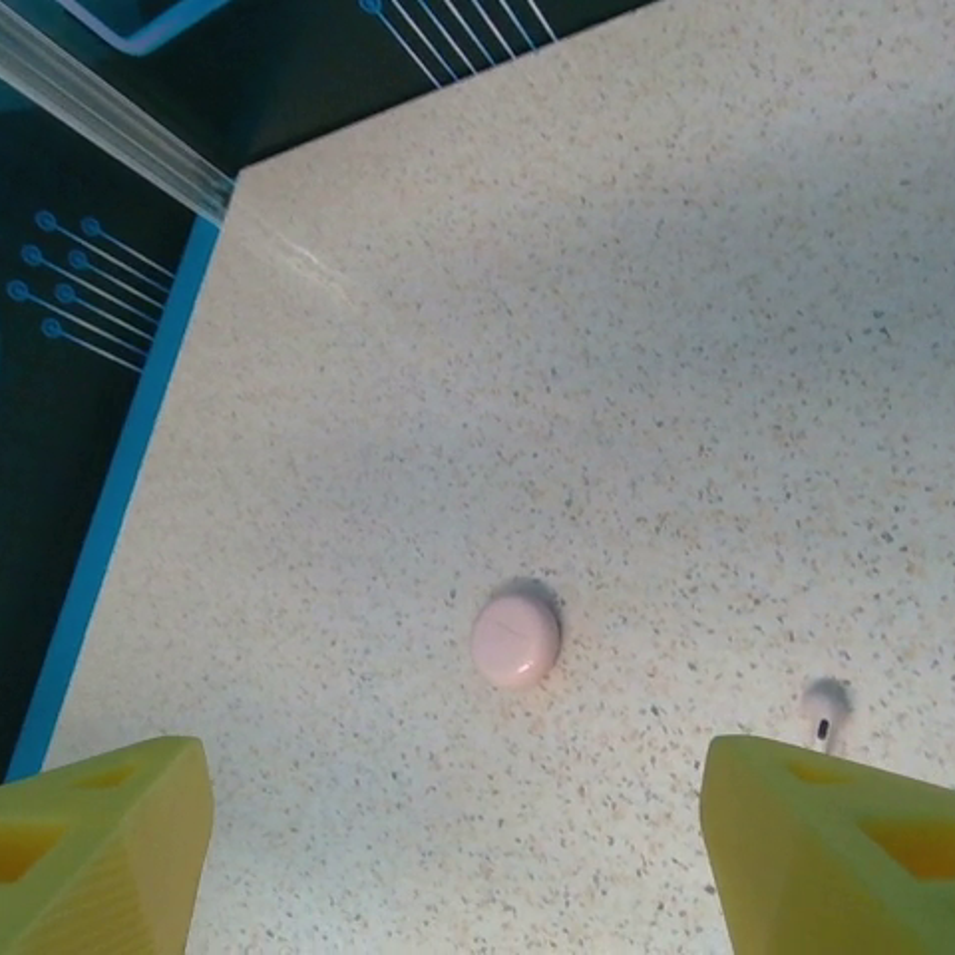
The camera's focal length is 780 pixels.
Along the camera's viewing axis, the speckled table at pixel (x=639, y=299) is 437 millimeters out.
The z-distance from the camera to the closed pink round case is 387 millimeters.
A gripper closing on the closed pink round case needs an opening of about 46 millimeters.
